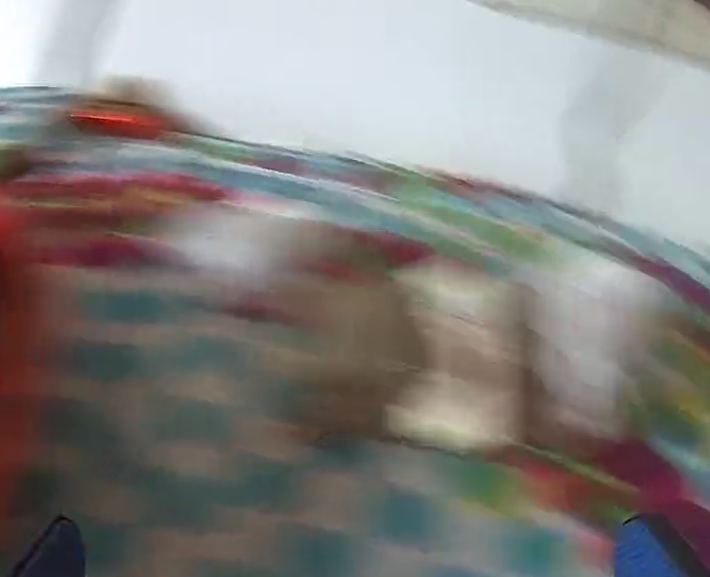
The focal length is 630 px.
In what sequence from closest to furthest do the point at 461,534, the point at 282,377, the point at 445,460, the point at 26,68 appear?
1. the point at 461,534
2. the point at 445,460
3. the point at 282,377
4. the point at 26,68

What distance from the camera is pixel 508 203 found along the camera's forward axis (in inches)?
14.88

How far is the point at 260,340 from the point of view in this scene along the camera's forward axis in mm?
268

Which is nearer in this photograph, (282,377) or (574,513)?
(574,513)

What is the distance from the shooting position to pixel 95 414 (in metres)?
0.227

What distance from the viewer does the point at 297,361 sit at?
0.854 ft

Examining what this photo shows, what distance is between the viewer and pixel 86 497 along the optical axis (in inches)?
7.77

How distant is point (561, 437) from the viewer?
0.727ft

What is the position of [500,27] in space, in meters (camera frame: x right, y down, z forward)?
(0.082, -0.150, 0.334)

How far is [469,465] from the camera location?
22.5 centimetres

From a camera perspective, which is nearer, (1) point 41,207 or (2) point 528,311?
(2) point 528,311

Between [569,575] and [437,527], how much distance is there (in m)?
0.050

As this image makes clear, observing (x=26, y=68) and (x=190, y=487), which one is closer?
(x=190, y=487)

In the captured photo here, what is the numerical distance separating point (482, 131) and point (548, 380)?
0.202m

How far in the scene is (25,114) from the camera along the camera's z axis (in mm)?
394

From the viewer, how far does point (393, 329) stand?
216 millimetres

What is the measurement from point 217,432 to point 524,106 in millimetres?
258

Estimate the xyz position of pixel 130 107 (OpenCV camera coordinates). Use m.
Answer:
(-0.158, -0.131, 0.418)

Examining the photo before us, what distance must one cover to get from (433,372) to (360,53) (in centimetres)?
23.7

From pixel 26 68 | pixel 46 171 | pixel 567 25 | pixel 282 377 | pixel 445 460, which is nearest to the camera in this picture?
pixel 445 460

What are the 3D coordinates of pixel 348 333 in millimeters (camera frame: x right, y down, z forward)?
(-2, 15, 214)

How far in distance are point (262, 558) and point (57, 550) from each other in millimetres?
106

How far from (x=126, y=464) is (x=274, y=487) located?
0.179 feet
